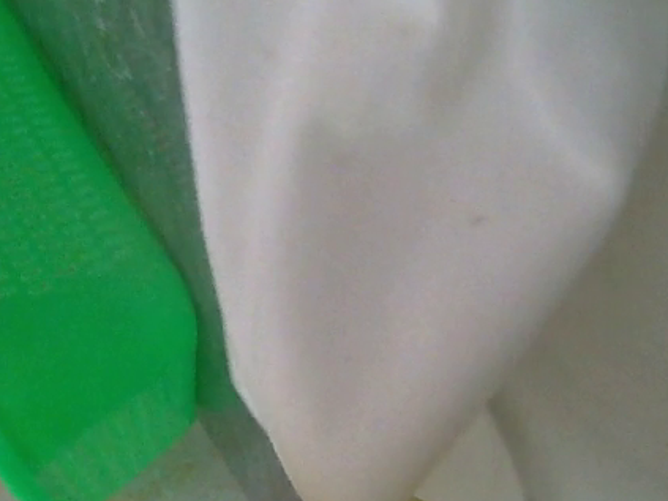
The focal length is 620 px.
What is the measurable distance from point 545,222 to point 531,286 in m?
0.01

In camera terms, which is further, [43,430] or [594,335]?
[43,430]

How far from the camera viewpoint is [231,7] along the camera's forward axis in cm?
11.5

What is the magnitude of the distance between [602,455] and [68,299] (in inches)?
8.24

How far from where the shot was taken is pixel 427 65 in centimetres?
8.9

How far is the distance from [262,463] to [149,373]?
88mm

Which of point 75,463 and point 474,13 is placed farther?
point 75,463

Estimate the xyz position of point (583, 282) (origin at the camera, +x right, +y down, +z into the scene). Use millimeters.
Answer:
(35, 4, 85)

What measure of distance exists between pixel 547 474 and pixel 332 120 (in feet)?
0.25

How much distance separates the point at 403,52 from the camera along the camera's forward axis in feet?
0.30

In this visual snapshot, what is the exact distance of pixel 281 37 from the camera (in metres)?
0.11

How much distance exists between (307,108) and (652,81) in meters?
0.05

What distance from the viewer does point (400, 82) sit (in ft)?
0.30

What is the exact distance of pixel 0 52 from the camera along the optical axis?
31.0 cm

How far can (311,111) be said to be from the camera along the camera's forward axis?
10.3 cm

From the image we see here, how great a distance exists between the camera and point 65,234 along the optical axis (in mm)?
262

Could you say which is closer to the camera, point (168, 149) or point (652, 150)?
point (652, 150)

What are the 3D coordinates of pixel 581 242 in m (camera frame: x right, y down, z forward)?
(0.033, -0.001, 0.081)

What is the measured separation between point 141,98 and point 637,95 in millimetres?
186

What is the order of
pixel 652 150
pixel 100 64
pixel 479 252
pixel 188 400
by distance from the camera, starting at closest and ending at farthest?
pixel 652 150 < pixel 479 252 < pixel 100 64 < pixel 188 400

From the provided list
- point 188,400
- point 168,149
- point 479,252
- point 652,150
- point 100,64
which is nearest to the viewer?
point 652,150

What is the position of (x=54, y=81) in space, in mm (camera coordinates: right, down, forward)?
(-145, -87, 328)

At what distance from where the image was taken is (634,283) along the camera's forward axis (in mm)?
79
